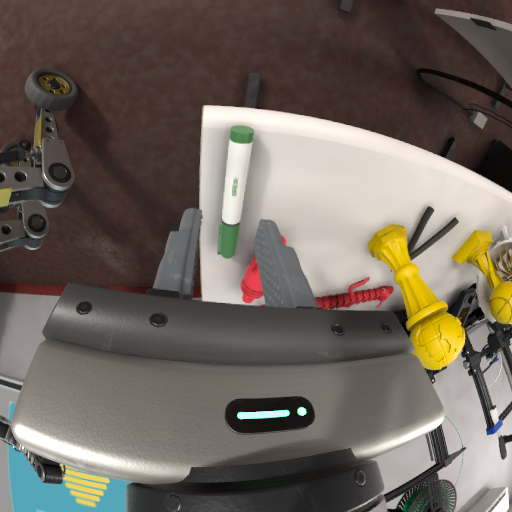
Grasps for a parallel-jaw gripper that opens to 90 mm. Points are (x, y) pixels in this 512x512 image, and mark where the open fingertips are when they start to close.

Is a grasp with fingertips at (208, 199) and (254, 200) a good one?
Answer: Yes

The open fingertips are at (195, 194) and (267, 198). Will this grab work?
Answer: Yes

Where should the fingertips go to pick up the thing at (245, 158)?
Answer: [[210, 197], [253, 198]]

